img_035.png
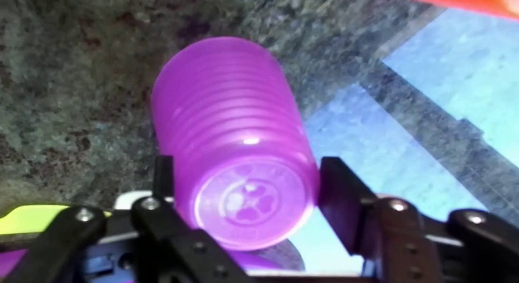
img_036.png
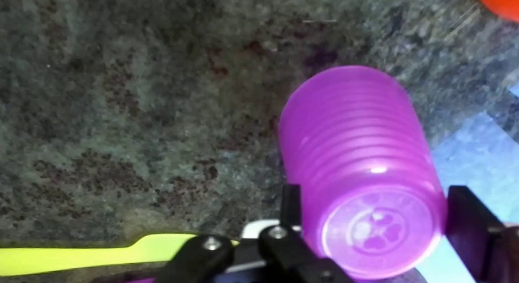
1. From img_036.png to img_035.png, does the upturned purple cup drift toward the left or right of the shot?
left
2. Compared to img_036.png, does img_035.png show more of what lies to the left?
no
